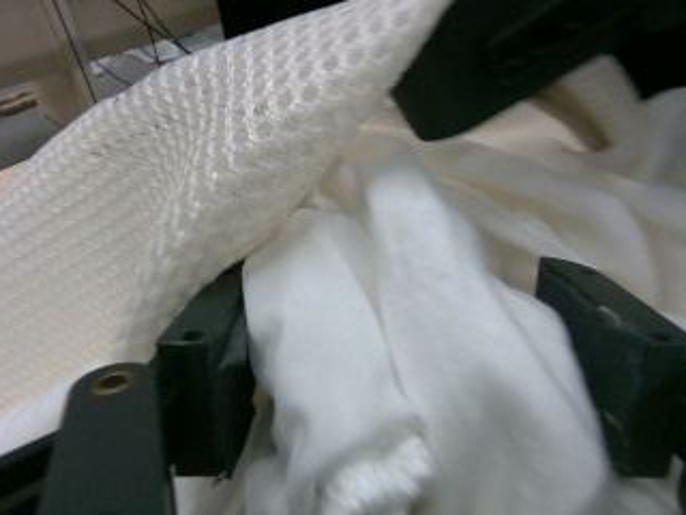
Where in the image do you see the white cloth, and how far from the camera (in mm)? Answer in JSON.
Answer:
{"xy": [468, 322], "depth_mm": 77}

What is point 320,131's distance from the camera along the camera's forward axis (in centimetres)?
8.8

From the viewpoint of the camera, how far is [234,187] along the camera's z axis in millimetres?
86

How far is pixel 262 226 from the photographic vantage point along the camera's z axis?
3.57 inches

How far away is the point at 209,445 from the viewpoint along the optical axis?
0.072 metres

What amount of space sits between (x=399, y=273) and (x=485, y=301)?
16 mm

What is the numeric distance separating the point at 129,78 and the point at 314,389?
76.41 inches

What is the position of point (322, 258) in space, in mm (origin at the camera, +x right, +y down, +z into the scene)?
(-4, 0, 87)

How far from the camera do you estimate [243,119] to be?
0.288 feet

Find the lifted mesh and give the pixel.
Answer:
[176,194]

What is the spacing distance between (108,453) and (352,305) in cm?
4.2

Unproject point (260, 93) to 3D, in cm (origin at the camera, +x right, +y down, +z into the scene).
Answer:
(-1.5, -3.1, 8.9)

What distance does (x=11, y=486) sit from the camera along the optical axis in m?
0.063

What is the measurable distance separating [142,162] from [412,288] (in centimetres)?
6.7

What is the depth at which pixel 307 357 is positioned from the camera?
0.252ft

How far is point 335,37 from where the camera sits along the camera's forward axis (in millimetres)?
87
